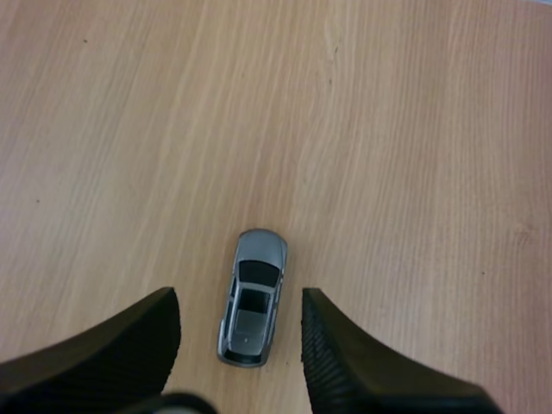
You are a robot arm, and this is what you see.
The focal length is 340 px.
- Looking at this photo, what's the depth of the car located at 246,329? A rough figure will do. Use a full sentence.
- The car located at 246,329 has a depth from the camera of 15 cm.
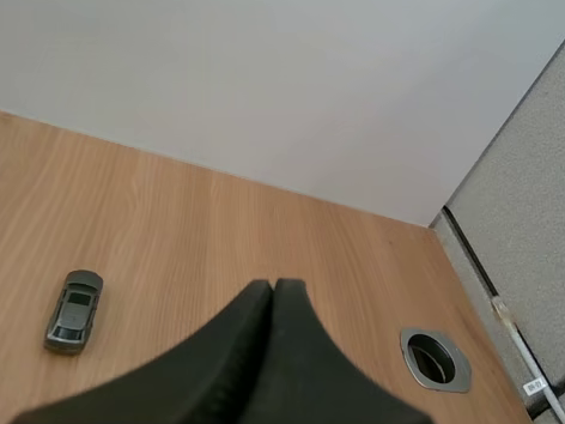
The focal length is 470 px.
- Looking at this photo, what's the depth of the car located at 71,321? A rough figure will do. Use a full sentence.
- The car located at 71,321 has a depth from the camera of 31 cm.
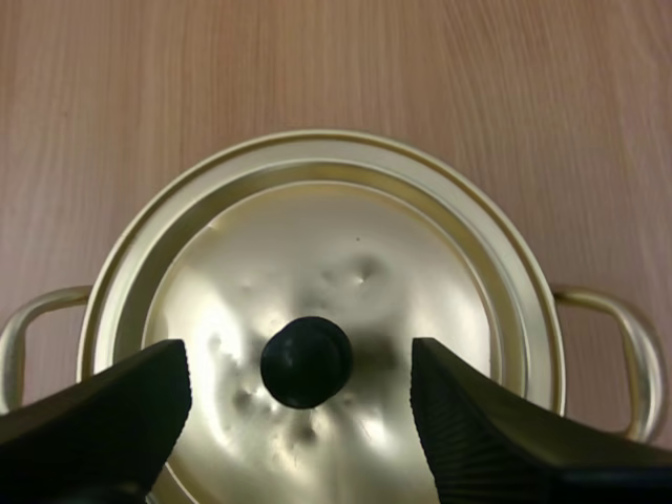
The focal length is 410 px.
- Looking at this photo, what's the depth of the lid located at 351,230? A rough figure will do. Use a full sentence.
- The lid located at 351,230 has a depth from the camera of 16 cm.
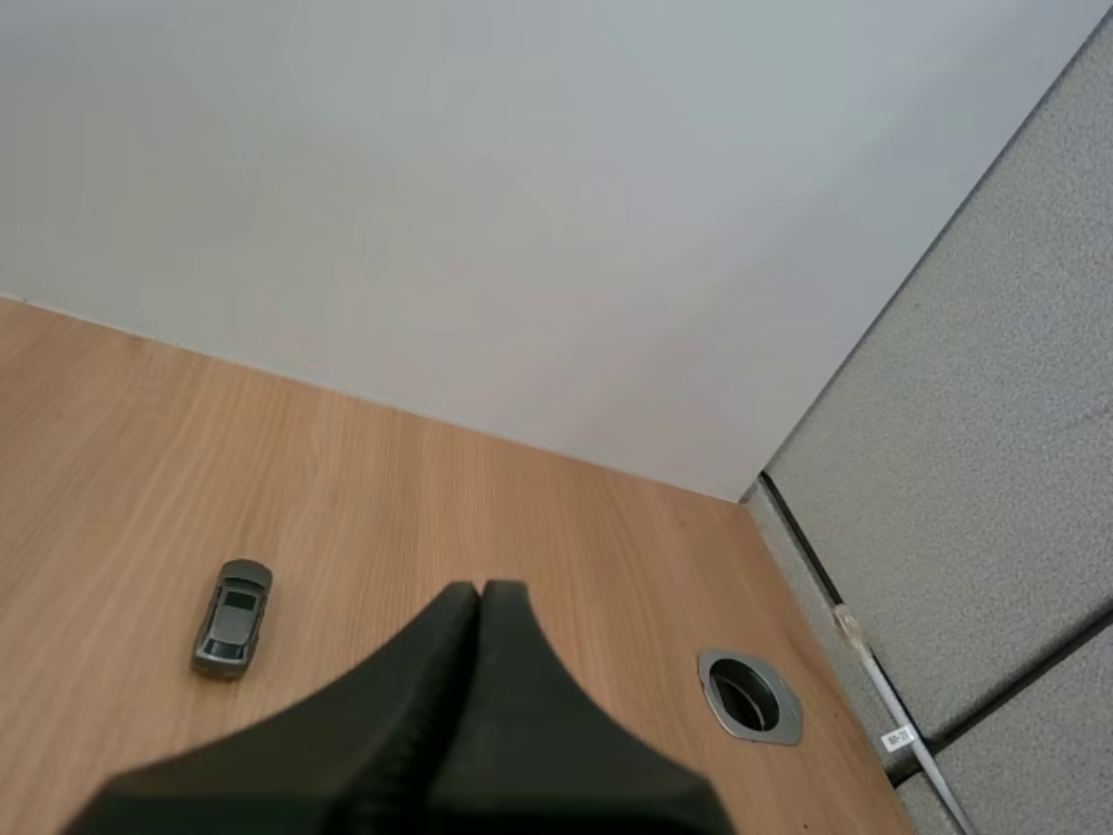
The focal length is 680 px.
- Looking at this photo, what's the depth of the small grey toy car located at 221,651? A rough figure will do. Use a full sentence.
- The small grey toy car located at 221,651 has a depth from the camera of 31 cm.
